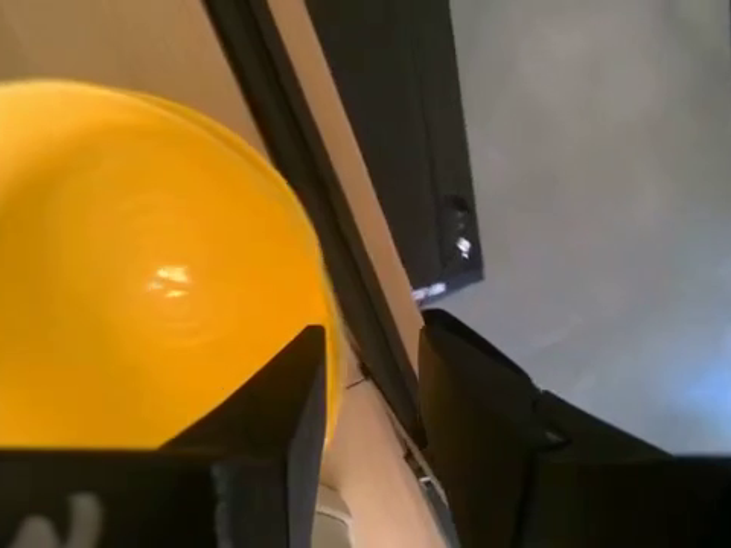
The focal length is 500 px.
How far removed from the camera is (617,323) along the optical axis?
1.48 metres

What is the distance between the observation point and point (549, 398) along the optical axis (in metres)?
0.08

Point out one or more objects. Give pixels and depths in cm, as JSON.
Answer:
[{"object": "yellow bowl", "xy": [61, 276], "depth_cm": 14.8}]

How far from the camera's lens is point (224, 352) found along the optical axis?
0.17 m

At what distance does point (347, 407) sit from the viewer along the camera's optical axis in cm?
23.7

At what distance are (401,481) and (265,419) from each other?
0.720ft

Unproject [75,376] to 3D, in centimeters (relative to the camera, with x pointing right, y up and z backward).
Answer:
(-9.3, -3.3, -15.1)

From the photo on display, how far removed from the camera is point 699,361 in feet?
5.34

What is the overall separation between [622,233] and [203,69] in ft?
4.76

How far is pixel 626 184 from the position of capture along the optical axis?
1.37 m

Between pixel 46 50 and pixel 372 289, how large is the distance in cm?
15.1

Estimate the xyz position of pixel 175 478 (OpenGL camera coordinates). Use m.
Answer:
(-0.013, -0.014, -0.033)

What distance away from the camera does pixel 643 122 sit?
1.34 meters

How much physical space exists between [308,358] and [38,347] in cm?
10.9

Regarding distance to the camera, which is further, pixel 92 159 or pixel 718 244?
pixel 718 244

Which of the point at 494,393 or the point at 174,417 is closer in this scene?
the point at 494,393

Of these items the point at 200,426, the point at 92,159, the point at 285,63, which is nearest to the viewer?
the point at 200,426

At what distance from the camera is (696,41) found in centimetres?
132.5
